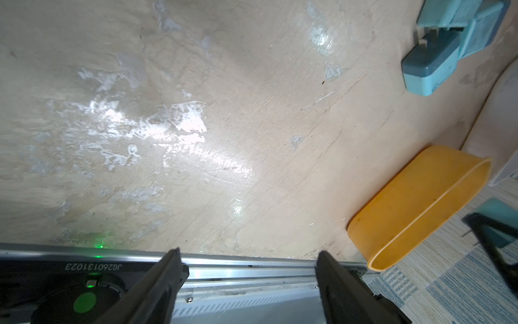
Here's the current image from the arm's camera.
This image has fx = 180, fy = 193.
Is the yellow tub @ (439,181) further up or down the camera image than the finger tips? Up
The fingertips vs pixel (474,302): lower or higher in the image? Higher
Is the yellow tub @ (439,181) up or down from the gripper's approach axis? Down
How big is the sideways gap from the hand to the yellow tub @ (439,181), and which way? Right 28.4 cm
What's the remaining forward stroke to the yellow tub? Around 16.7 cm
